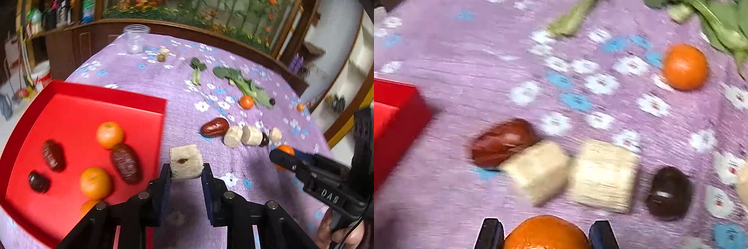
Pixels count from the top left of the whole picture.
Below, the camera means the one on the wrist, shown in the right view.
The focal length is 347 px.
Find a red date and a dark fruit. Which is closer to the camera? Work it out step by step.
Red date: at (504, 141), depth ≈ 20.8 cm
Dark fruit: at (670, 192), depth ≈ 16.4 cm
Depths: 16.4 < 20.8
Closer: dark fruit
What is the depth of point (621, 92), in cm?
24.6
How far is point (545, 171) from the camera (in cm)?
18.6
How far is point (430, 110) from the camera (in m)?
0.273
